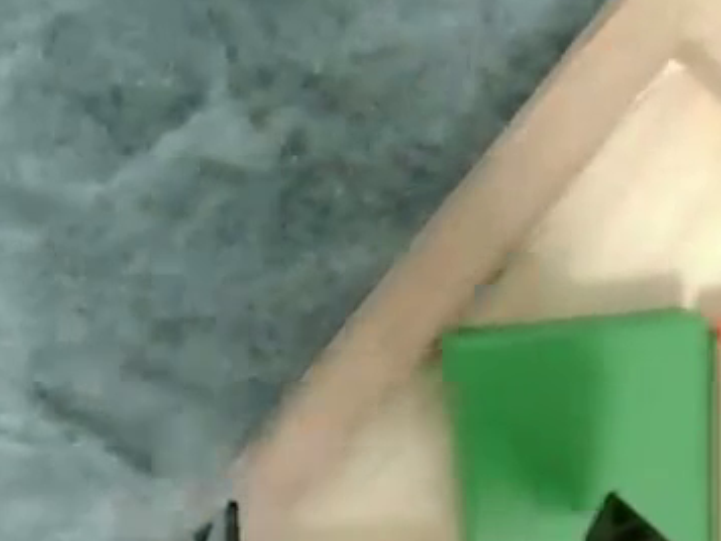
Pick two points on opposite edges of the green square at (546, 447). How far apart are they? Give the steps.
Real size ≈ 3.4 cm
Opposite edges: (454, 456), (717, 431)
Size in pixels = √((717 − 454)² + (456 − 431)²) = 264 px
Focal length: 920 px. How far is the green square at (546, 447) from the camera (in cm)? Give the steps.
Depth = focal length × real size / size in pixels = 920 × 3.4 / 264 = 11.8 cm
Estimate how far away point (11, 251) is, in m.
0.108
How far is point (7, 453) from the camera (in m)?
0.119
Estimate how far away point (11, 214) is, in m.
0.106
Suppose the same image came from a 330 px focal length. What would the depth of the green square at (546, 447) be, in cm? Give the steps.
Depth = focal length × real size / size in pixels = 330 × 3.4 / 264 = 4.2 cm
